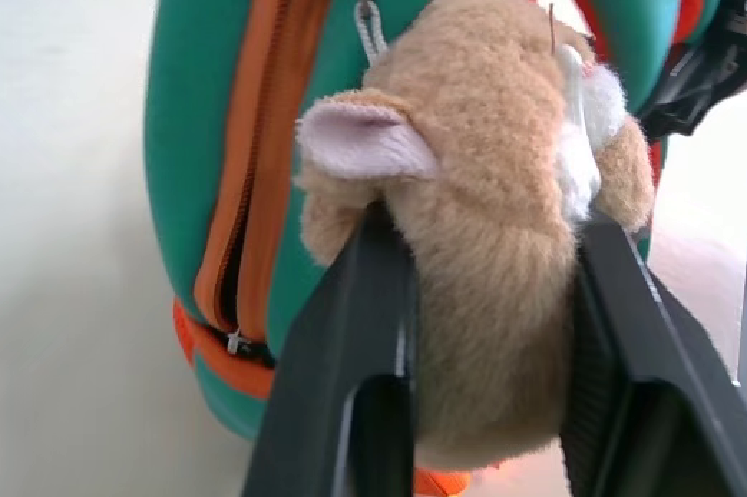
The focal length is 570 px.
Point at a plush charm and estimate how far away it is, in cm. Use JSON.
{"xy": [481, 255], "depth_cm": 6.9}
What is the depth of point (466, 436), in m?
0.072
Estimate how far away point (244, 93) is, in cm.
11.6
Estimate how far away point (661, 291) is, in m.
0.067
